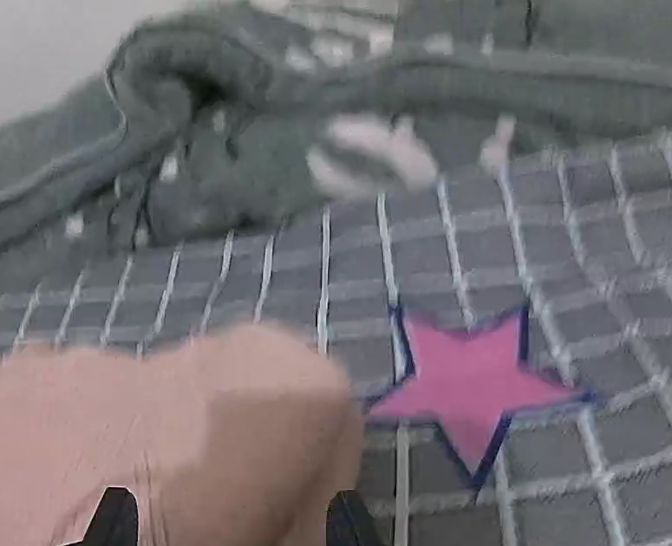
farther from camera (pixel (x=394, y=398) vs pixel (x=415, y=516)): pixel (x=394, y=398)
farther from camera (pixel (x=664, y=464) vs pixel (x=664, y=158)): pixel (x=664, y=158)
farther from camera (pixel (x=206, y=321) vs pixel (x=102, y=14)): pixel (x=102, y=14)
pixel (x=394, y=194) depth from viewpoint (m): 0.37
d(pixel (x=394, y=194), pixel (x=394, y=398)) (m): 0.16
